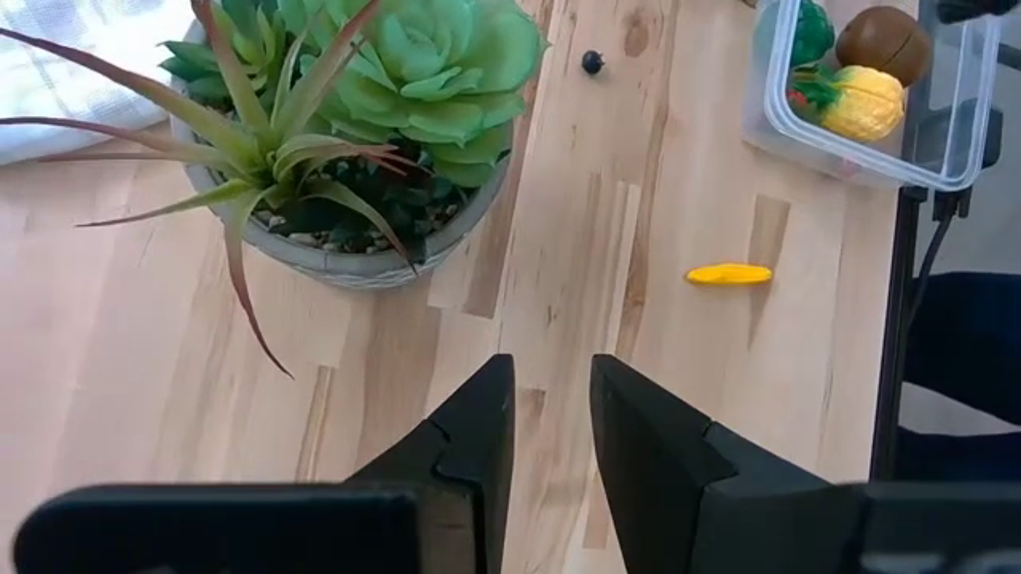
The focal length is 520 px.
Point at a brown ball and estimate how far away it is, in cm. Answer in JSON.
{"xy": [884, 42], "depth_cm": 37.5}
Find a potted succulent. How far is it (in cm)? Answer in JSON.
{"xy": [345, 102], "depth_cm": 16.4}
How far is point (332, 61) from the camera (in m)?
0.15
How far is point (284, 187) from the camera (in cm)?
17.0
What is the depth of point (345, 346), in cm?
31.4
